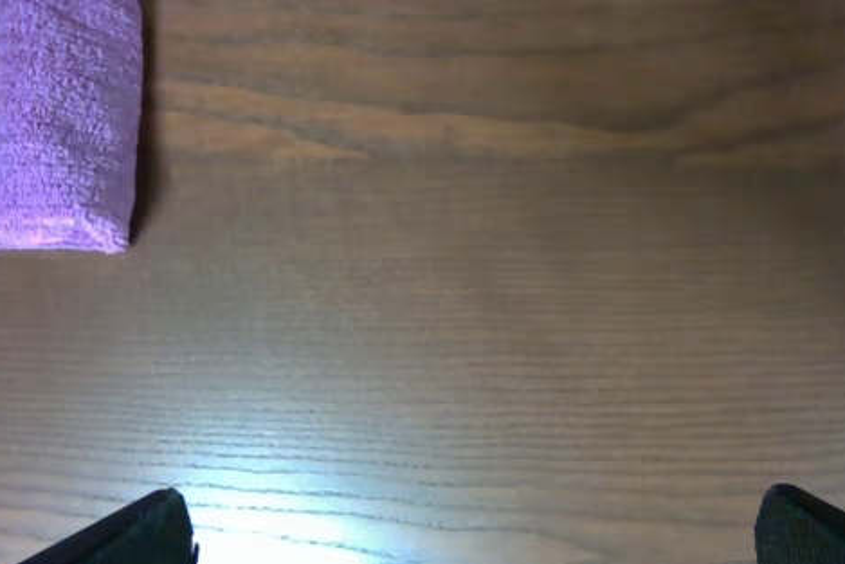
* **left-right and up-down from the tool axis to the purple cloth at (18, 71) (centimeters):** left 17.4 and up 6.6
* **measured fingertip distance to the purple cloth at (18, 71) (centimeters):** 25.3
